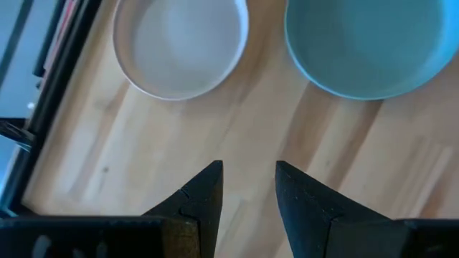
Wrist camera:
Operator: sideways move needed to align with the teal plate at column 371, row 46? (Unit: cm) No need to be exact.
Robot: right by 16
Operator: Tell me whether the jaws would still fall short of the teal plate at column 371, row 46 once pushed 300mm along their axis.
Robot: No.
